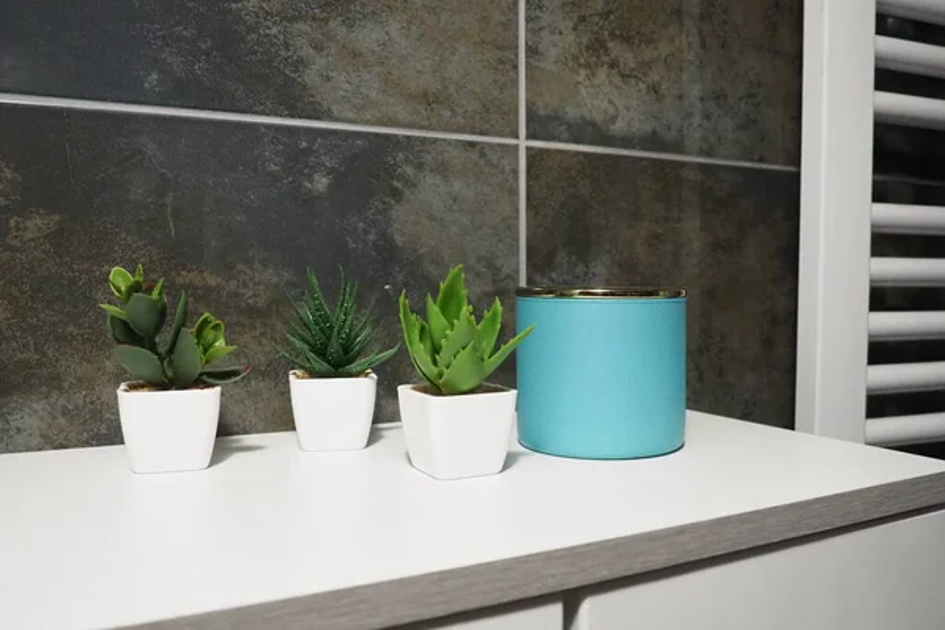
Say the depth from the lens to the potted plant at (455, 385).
58.3 cm.
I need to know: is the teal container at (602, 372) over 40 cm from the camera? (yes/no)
Yes.
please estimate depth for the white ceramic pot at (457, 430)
57.2 cm.
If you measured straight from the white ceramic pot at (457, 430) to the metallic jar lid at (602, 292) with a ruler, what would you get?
12.2 cm.
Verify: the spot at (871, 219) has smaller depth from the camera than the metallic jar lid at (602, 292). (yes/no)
No.
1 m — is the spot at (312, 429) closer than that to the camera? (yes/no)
Yes.
